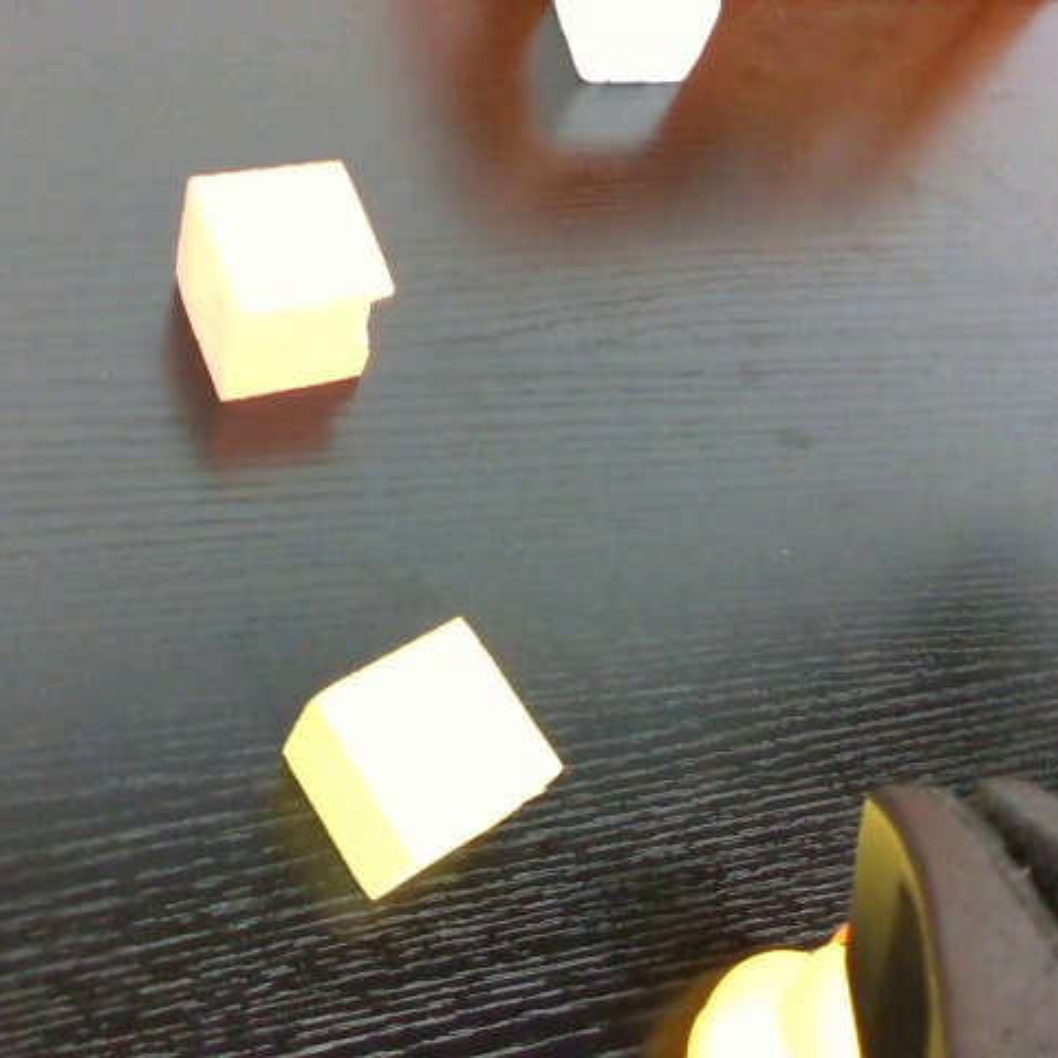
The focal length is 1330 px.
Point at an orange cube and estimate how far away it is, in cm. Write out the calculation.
Location: (276, 276)
Opposite edges: (264, 167), (304, 386)
Apparent size = √((304 − 264)² + (386 − 167)²) = 223 px
Actual size ≈ 5.1 cm
Distance = focal length × actual size ÷ apparent size = 1330 × 5.1 ÷ 223 = 30.4 cm
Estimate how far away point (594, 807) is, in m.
0.295
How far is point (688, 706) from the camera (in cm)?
31.4
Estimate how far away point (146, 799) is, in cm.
27.0
